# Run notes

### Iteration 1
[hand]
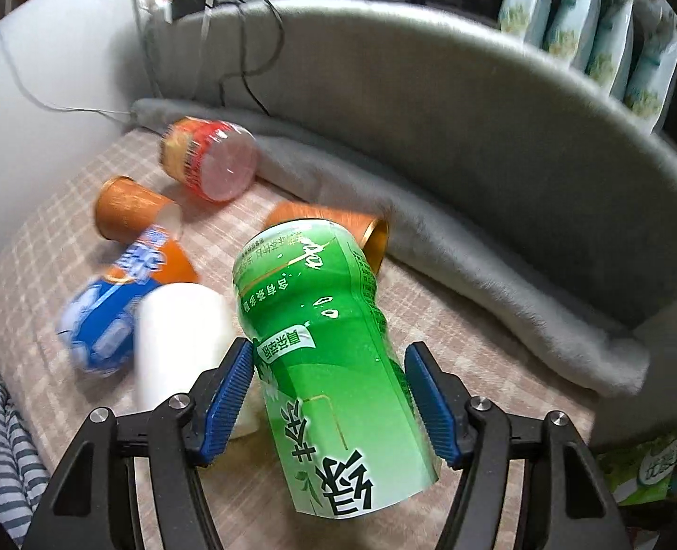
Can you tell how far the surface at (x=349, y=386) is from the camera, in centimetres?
8.6 centimetres

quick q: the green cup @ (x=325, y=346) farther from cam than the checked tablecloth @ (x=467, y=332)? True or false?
False


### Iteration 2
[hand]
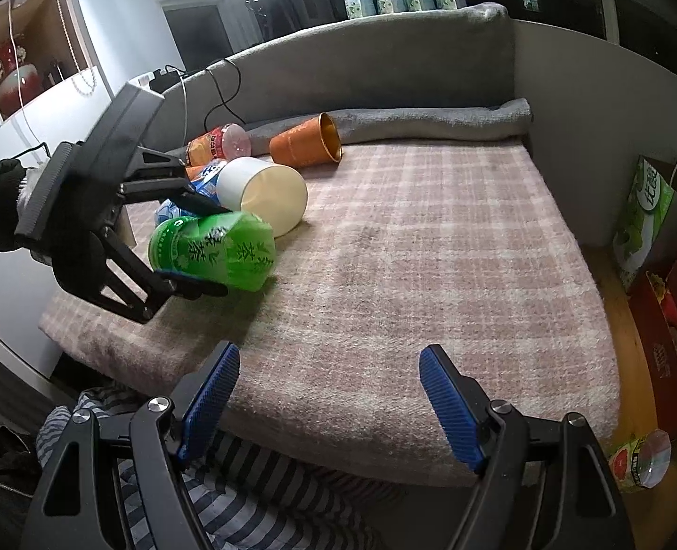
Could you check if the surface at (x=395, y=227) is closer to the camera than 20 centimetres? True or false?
False


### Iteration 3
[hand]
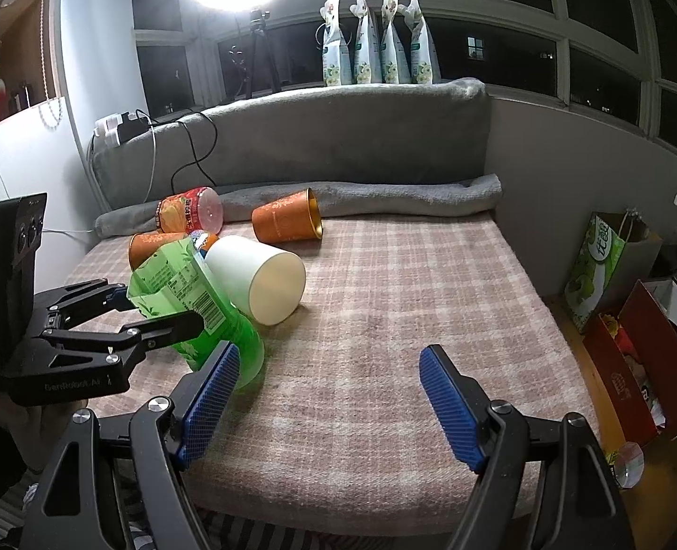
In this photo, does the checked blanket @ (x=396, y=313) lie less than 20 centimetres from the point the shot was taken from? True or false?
False

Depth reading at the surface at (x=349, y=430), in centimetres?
18.7 centimetres

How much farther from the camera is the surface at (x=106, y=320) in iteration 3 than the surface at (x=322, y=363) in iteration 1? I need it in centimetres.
20.5 centimetres

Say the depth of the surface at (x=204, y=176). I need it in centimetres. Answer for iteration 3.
47.4 centimetres

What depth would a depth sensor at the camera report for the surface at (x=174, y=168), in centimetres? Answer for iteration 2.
20.3 centimetres

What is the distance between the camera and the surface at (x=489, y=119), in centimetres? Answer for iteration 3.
36.0 centimetres

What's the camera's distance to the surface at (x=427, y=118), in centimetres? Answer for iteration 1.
20.0 centimetres

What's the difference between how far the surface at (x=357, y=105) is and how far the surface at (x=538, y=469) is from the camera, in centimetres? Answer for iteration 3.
24.8 centimetres

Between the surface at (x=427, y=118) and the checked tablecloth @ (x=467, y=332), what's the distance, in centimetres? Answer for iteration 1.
17.5 centimetres

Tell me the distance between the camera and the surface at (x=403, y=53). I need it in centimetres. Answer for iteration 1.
16.9 centimetres

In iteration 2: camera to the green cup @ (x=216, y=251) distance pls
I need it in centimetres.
19.0 centimetres

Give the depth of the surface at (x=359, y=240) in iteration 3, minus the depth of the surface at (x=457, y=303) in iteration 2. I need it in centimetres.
20.1 centimetres

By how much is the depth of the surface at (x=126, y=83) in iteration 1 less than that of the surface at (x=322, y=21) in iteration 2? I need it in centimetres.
48.3 centimetres

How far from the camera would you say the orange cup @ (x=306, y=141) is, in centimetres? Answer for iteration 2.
33.5 centimetres

